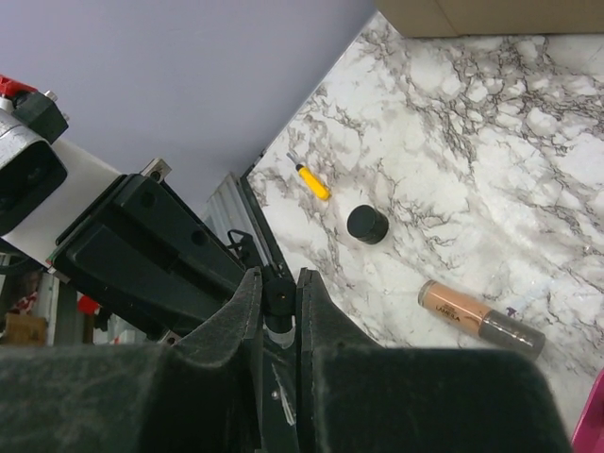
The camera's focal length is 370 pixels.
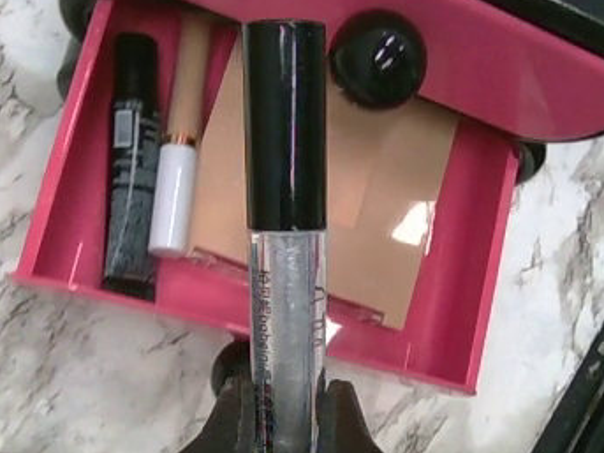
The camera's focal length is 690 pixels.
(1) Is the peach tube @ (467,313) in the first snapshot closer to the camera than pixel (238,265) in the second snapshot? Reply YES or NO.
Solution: NO.
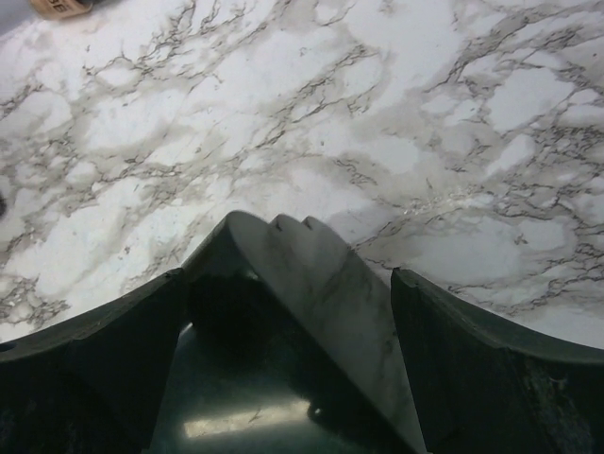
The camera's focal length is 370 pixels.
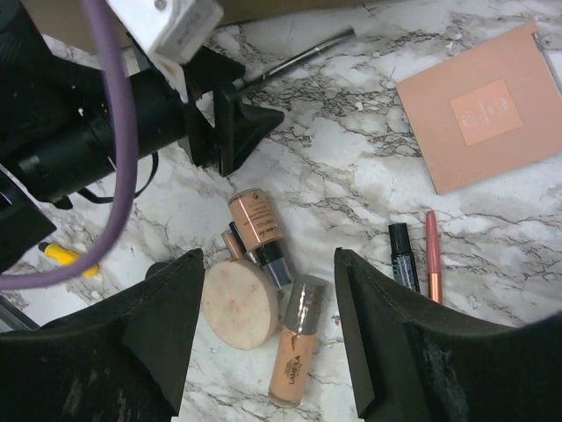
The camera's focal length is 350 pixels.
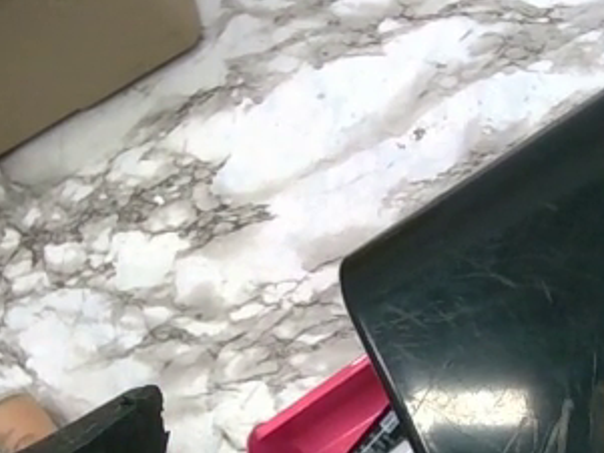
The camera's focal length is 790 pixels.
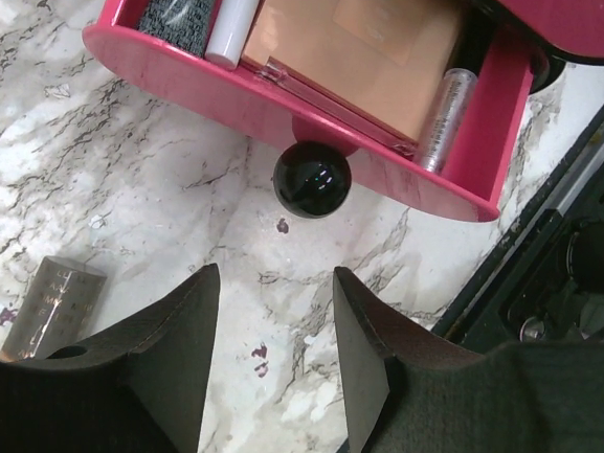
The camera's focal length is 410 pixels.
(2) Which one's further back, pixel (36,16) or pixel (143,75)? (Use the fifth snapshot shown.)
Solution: Pixel (143,75).
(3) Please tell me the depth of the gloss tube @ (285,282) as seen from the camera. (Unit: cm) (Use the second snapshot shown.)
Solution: ~12.3 centimetres.
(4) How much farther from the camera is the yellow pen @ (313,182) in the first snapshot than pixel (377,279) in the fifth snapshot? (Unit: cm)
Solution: 35.1 centimetres.
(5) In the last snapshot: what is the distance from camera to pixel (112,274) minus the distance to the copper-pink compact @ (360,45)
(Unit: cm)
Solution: ~4.1 centimetres.
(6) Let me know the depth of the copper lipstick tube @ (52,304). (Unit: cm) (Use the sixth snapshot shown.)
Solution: ~18.2 centimetres.
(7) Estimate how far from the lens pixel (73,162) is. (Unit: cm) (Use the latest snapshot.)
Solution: ~20.9 centimetres.
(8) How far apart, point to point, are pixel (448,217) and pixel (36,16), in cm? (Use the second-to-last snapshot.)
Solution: ~34.8 centimetres.
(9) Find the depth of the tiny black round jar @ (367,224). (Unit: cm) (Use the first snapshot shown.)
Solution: ~47.0 centimetres.
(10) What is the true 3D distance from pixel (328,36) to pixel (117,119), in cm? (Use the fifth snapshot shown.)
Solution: ~16.8 centimetres.
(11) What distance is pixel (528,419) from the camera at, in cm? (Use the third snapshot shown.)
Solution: ~6.2 centimetres.
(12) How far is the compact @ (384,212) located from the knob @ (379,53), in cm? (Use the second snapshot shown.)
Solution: ~8.8 centimetres.
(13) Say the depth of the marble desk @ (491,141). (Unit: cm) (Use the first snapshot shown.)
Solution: ~42.4 centimetres.
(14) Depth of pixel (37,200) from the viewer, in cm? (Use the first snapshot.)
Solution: ~17.5 centimetres.
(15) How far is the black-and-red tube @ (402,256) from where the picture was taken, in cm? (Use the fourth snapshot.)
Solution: ~28.1 centimetres.
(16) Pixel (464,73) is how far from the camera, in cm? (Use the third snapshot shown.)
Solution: ~28.8 centimetres.
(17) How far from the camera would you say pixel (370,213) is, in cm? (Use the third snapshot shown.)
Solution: ~31.1 centimetres.
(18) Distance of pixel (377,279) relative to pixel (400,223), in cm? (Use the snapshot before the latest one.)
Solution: ~2.4 centimetres.
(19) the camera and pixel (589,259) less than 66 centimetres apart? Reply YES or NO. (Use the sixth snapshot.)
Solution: YES.
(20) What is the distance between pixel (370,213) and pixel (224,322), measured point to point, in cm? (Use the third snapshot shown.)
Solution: ~19.8 centimetres.
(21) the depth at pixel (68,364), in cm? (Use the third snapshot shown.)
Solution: ~7.4 centimetres.
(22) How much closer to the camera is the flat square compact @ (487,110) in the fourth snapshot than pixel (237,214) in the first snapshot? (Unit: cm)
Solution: 48.2 centimetres.
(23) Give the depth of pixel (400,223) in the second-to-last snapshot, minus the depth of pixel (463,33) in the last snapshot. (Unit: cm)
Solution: 6.5 centimetres.
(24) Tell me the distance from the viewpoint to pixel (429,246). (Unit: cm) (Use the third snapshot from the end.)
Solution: ~28.3 centimetres.
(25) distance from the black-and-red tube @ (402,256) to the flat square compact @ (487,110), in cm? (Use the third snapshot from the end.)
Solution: ~13.1 centimetres.
